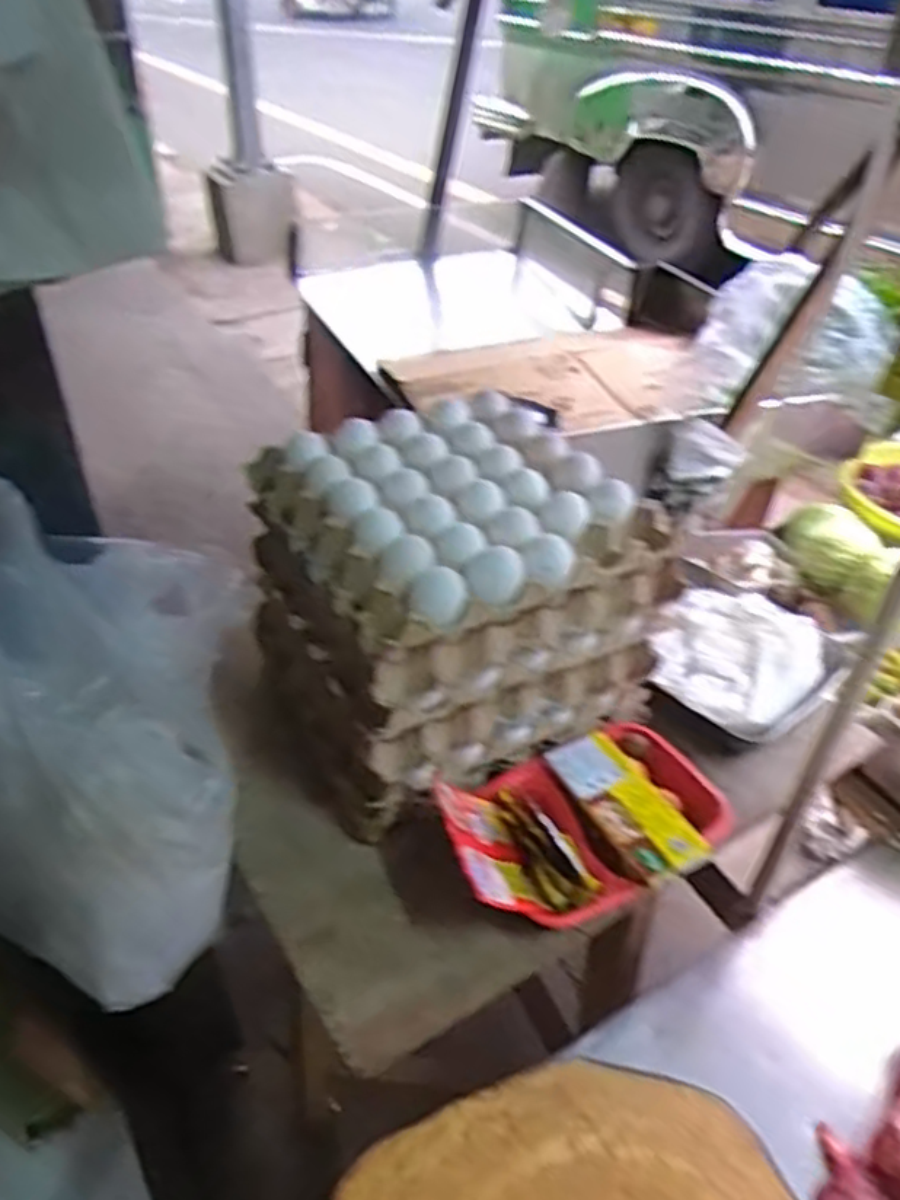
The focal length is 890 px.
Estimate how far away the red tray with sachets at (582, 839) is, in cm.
74.0
